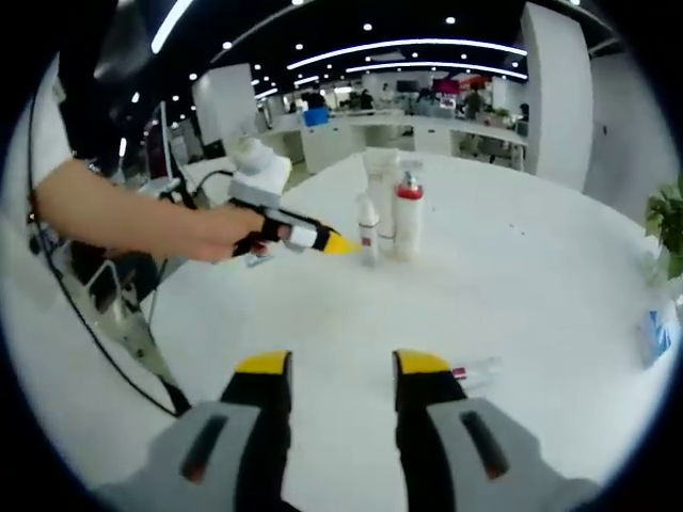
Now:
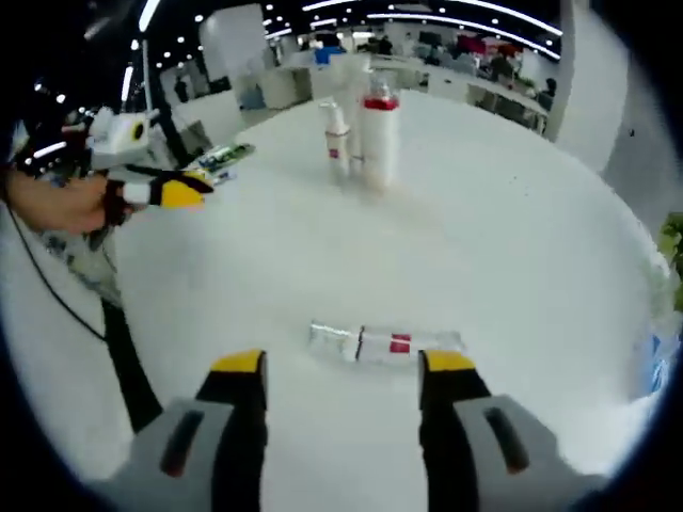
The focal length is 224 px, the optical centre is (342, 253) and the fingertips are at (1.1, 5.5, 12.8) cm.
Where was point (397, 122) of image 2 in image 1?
[423, 206]
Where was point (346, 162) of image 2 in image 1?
[377, 248]
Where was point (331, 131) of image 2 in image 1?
[364, 223]
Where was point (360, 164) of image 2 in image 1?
[390, 245]
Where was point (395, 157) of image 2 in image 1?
[421, 234]
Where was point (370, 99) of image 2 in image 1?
[401, 190]
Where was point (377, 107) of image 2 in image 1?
[407, 197]
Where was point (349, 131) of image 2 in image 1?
[380, 220]
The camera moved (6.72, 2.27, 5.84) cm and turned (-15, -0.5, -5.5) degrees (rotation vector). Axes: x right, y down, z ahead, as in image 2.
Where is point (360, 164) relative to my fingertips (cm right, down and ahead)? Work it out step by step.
In image 1: (390, 245)
Lens distortion: small
Corrected for the turn = (390, 245) rotated by (15, 0.5, 5.5) degrees = (398, 189)
Shift in x = 398 - 360 = 38 px
Pixels from centre = 398 - 342 = 56 px
Depth = (focal length * move right - pixels from centre * move ahead) / shift = (224 * 6.72 - 56 * 5.84) / 38 = (1505.28 - 327.04) / 38 = 1178.24 / 38 = 31.0 cm
Right of the camera ~ 2.6 cm
Down from the camera ~ -13.1 cm
From the fingertips = (right, down, depth) - fingertips = (2.6, -13.1, 31.0) - (1.1, 5.5, 12.8) = (1.5, -18.6, 18.2) cm
Would the fingertips close on that exact spot? no
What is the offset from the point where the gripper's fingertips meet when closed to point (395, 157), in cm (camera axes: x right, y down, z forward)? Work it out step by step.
In image 1: (421, 234)
Lens distortion: small
Corrected for the turn = (421, 234) rotated by (15, 0.5, 5.5) degrees = (432, 181)
Shift in x = 432 - 395 = 37 px
Pixels from centre = 432 - 342 = 90 px
Depth = (focal length * move right - pixels from centre * move ahead) / shift = (224 * 6.72 - 90 * 5.84) / 37 = (1505.28 - 525.6) / 37 = 979.68 / 37 = 26.5 cm
Right of the camera ~ 6.8 cm
Down from the camera ~ -12.5 cm
From the fingertips = (right, down, depth) - fingertips = (6.8, -12.5, 26.5) - (1.1, 5.5, 12.8) = (5.7, -18.0, 13.7) cm
Would the fingertips close on that exact spot? no
